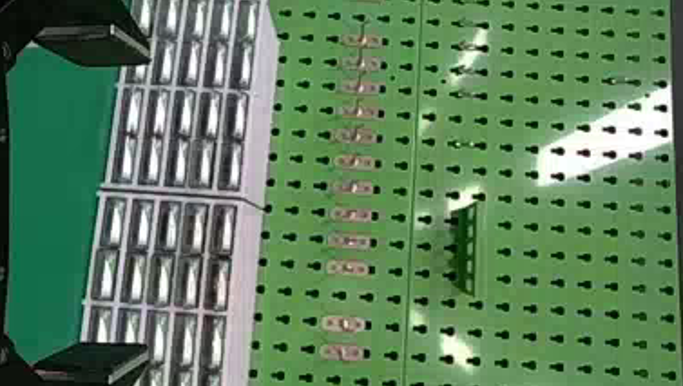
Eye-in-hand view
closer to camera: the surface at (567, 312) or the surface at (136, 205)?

It's the surface at (136, 205).

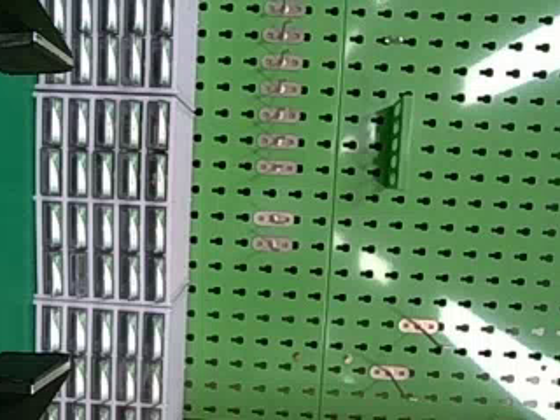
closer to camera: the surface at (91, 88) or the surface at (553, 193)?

It's the surface at (91, 88).

